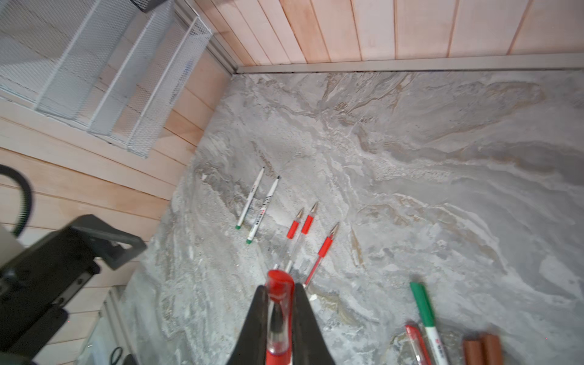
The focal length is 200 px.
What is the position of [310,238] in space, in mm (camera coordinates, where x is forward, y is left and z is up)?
(333, -53, -90)

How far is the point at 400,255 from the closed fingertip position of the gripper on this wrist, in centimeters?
23.5

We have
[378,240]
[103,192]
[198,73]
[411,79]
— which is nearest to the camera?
[378,240]

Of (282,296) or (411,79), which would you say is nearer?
(282,296)

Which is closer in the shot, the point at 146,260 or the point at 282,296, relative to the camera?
the point at 282,296

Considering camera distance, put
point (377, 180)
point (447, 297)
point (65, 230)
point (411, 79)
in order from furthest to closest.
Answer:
point (411, 79) > point (377, 180) > point (447, 297) > point (65, 230)

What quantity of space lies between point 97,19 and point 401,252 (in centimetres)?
60.2

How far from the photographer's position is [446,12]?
284mm

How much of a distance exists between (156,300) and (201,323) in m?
0.166

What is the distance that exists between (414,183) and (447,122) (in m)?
0.093

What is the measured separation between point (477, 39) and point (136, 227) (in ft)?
2.780

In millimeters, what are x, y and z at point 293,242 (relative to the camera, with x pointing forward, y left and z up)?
(346, -27, -101)

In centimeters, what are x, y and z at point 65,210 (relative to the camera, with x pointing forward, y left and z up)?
(48.8, 51.1, -7.1)

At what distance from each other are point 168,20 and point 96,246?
493 millimetres

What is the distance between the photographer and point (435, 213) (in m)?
0.257

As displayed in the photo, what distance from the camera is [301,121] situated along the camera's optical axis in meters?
0.424

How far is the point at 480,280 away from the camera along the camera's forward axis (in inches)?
8.58

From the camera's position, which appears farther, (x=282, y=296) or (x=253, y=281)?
(x=253, y=281)

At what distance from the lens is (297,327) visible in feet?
0.225

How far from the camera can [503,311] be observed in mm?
204

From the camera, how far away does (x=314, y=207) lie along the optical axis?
34.0cm

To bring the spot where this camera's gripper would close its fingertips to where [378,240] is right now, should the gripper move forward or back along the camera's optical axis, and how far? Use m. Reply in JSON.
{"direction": "forward", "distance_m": 0.187}

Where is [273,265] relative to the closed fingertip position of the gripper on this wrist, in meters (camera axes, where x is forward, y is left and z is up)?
(0.258, 0.007, -0.090)

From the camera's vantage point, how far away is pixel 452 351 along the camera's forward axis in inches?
8.37

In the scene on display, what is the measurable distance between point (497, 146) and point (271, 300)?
0.327 meters

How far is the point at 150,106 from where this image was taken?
0.448 metres

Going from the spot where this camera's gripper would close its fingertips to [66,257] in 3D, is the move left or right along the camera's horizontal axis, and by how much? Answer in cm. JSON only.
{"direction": "left", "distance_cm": 21.5}
